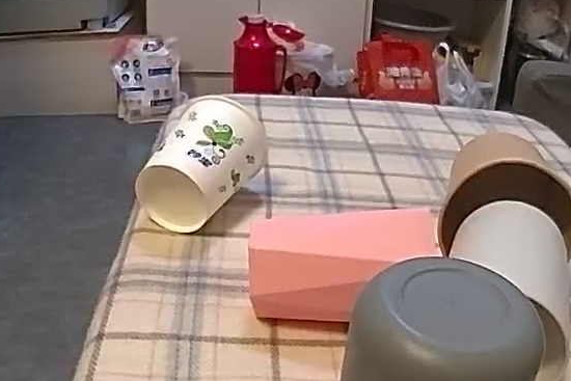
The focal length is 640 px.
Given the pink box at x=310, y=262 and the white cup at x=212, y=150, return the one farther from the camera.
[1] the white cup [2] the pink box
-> [1]
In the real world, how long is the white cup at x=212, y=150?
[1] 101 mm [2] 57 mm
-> [1]
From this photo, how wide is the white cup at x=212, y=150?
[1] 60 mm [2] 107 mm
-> [1]
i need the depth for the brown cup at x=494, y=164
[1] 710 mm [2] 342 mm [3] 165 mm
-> [2]
